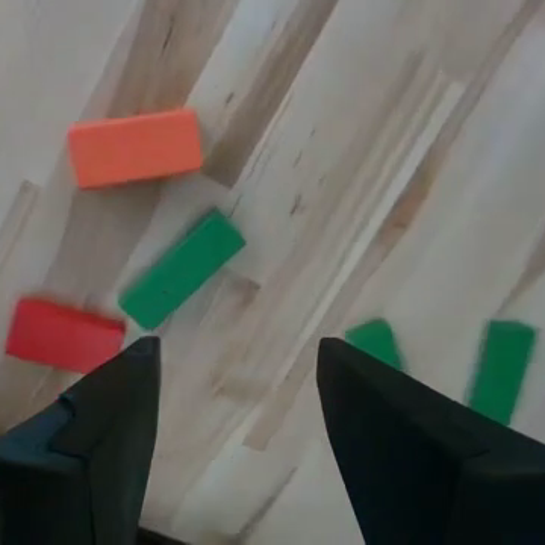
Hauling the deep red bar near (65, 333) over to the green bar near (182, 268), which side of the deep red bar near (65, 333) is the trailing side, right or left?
left
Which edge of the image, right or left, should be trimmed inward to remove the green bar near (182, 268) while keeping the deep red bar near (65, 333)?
right
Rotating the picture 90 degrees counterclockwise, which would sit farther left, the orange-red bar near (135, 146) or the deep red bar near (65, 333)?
the orange-red bar
